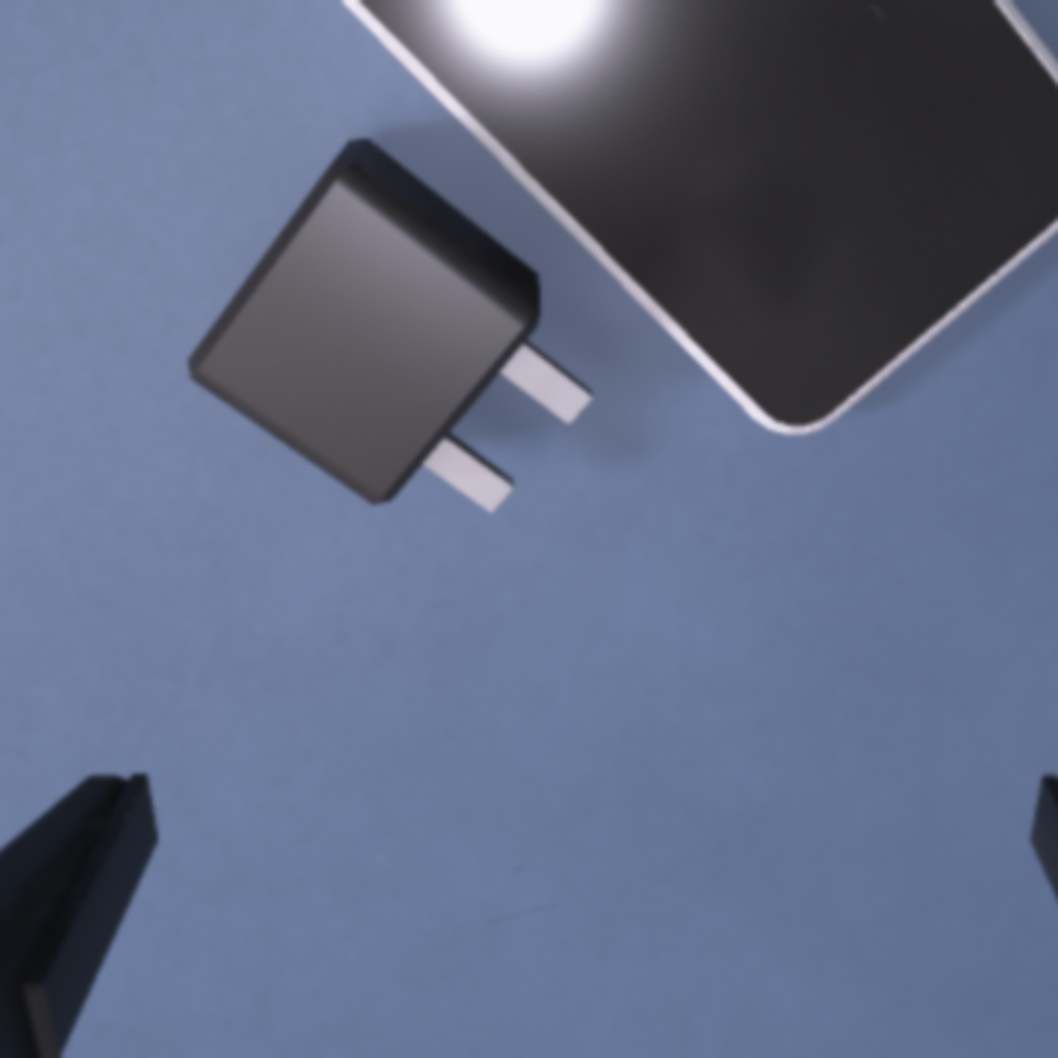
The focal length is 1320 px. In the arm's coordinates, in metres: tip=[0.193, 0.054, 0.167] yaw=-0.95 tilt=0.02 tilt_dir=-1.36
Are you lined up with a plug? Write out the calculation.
Plug: pixel (380, 333)
Spot straight below the gripper: (581, 435)
Error right in the picture ≈ -0.033 m
Error up in the picture ≈ 0.028 m
Picture right, in the arm's axes = (cos(yaw), sin(yaw)) = (cos(-0.95), sin(-0.95)) = (0.582, -0.813)
Picture up, in the arm's axes = (-sin(yaw), cos(yaw)) = (0.813, 0.582)
Move = error right × picture right + error up × picture up = -0.033 × (0.582, -0.813) + 0.028 × (0.813, 0.582) = (0.004, 0.043) m
New position = tip + move = (0.193, 0.054) + (0.004, 0.043) = (0.197, 0.097) m
Length of the move = √(0.004² + 0.043²) = 0.043 m
Lined up (within 0.02 m)? 0.043 ≥ 0.02, so no
